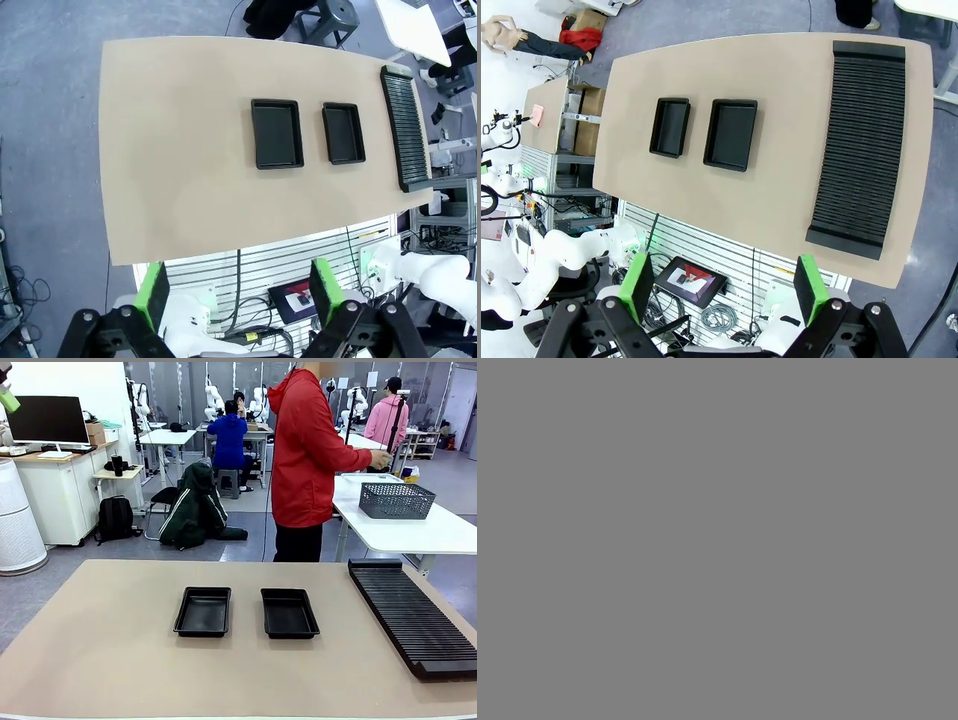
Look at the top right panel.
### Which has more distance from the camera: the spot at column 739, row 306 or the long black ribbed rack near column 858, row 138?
The spot at column 739, row 306.

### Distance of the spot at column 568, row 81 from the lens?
Roughly 165.5cm.

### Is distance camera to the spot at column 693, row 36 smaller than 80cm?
No.

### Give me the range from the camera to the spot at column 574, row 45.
Roughly 254.2cm.

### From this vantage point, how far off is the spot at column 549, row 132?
Roughly 176.0cm.

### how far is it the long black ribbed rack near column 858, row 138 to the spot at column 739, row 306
Roughly 67.9cm.

